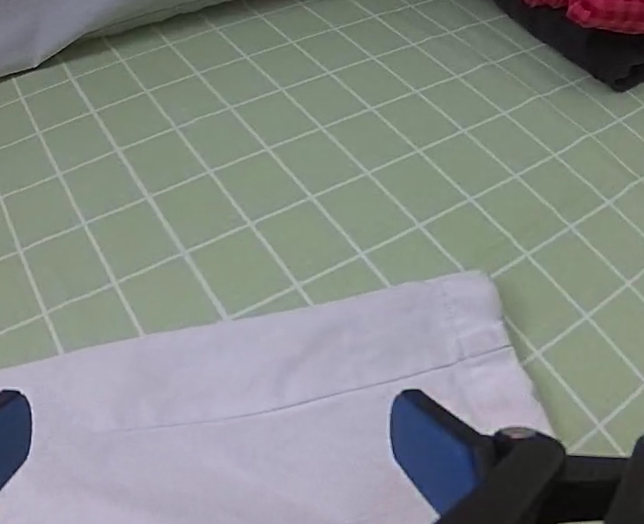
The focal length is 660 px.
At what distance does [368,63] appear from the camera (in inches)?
17.26

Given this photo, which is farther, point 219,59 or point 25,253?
point 219,59

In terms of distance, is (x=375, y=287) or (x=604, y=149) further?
(x=604, y=149)

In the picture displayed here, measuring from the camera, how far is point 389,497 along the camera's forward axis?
0.785ft

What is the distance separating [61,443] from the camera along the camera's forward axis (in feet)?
0.80

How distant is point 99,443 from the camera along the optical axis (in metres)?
0.24

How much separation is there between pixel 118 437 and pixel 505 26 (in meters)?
0.42

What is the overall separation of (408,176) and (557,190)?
9.0 cm

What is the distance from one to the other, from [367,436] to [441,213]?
14.0 centimetres

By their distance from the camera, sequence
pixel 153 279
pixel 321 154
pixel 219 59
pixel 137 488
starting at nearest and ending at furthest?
1. pixel 137 488
2. pixel 153 279
3. pixel 321 154
4. pixel 219 59

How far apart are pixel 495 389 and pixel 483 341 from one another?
0.86 inches

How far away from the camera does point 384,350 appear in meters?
0.28

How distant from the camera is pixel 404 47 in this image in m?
0.45

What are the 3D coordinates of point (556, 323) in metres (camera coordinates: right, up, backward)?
(0.115, -0.030, -0.305)

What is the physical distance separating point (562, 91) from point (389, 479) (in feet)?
1.02

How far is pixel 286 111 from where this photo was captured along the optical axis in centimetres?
39.8

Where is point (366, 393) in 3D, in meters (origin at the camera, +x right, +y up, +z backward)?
(0.019, -0.054, -0.269)

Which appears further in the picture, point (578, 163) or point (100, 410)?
point (578, 163)

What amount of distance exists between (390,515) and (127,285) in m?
0.17

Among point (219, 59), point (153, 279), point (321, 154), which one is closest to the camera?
point (153, 279)

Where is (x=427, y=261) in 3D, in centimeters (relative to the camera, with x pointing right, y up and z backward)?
(5.3, 0.0, -32.7)

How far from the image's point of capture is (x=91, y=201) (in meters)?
0.34

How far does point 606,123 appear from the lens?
0.41 m
